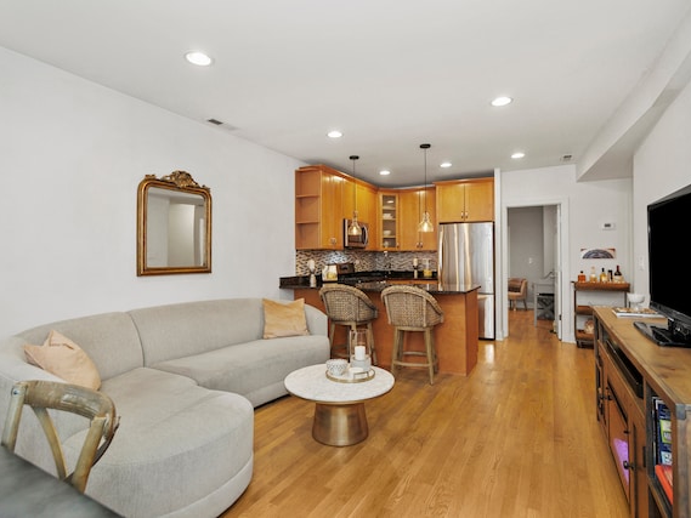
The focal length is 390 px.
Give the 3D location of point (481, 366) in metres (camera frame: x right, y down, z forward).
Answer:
(1.54, 1.22, 4.44)

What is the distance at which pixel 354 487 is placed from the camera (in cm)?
212

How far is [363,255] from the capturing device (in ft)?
23.3

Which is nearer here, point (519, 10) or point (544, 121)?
point (519, 10)

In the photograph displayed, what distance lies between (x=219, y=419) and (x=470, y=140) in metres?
3.79

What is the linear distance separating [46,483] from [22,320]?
94.7 inches

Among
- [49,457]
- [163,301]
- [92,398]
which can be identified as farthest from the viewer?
[163,301]

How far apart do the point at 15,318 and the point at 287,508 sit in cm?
209

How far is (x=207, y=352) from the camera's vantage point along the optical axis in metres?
3.37

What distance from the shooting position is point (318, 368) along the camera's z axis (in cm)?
300

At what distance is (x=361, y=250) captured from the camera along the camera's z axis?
652cm

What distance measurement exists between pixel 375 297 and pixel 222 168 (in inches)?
88.0

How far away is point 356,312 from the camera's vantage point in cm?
416

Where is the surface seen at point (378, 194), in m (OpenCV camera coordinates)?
(0.57, -1.11, 6.77)

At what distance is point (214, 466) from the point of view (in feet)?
5.99

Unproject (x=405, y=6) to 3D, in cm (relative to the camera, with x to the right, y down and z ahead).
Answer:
(31, -130, 202)

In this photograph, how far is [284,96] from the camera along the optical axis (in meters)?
3.16

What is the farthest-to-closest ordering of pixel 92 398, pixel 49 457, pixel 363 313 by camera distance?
1. pixel 363 313
2. pixel 49 457
3. pixel 92 398

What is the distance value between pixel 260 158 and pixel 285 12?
2590 mm

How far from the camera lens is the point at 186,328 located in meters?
3.33

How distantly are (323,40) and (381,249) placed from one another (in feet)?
15.6

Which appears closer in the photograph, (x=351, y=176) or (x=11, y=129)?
(x=11, y=129)

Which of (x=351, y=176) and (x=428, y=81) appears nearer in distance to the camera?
(x=428, y=81)
